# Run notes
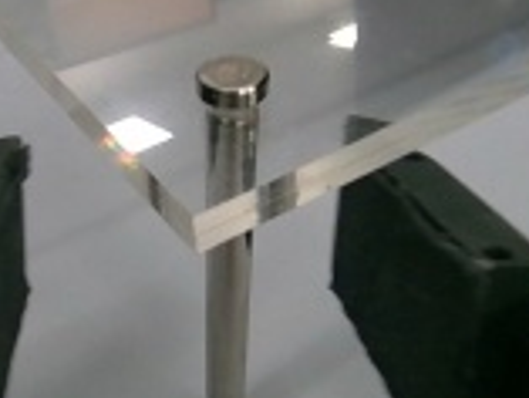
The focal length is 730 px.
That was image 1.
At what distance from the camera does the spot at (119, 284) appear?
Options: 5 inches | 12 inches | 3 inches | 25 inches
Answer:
5 inches
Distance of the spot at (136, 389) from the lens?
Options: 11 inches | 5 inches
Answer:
5 inches
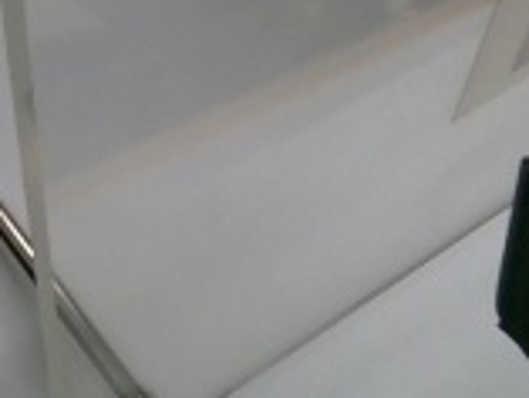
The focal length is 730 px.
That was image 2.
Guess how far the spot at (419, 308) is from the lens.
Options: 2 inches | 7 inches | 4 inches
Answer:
7 inches
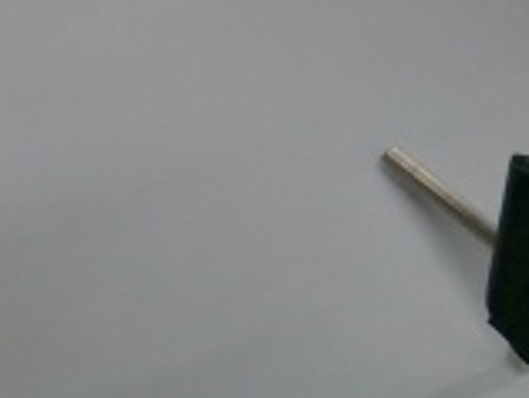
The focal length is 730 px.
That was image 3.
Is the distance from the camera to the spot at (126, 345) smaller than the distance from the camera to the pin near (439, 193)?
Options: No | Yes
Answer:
Yes
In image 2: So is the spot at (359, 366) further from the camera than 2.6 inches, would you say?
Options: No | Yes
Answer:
Yes
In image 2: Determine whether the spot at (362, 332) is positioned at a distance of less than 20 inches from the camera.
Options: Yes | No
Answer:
Yes
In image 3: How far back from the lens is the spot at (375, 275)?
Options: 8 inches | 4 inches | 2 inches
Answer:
8 inches
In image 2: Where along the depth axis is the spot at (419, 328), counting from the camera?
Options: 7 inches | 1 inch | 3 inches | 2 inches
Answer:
7 inches
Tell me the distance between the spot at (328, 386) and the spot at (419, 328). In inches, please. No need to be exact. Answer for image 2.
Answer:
1 inch
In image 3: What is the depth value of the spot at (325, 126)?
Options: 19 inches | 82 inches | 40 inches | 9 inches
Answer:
9 inches
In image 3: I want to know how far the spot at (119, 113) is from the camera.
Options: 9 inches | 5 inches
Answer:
9 inches
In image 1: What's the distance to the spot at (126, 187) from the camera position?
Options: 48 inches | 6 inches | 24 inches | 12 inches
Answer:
6 inches
